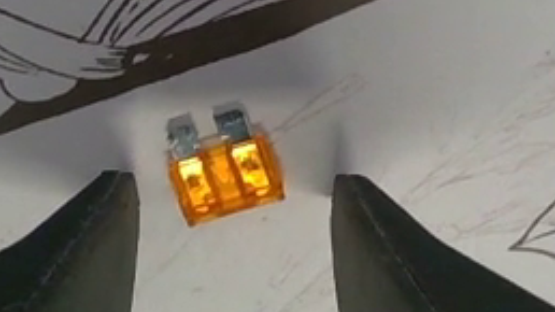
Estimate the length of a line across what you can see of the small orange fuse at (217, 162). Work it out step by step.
Real size ≈ 1.9 cm
Opposite edges: (170, 176), (271, 147)
Size in the image = √((271 − 170)² + (176 − 147)²) = 105 px
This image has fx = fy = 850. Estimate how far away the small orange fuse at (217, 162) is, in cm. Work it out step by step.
Depth = focal length × real size ÷ size in the image = 850 × 1.9 ÷ 105 = 15.4 cm
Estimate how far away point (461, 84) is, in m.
0.146
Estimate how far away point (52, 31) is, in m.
0.138
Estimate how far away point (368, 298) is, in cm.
10.6
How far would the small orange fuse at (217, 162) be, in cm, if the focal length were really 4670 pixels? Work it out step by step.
Depth = focal length × real size ÷ size in the image = 4670 × 1.9 ÷ 105 = 84.5 cm
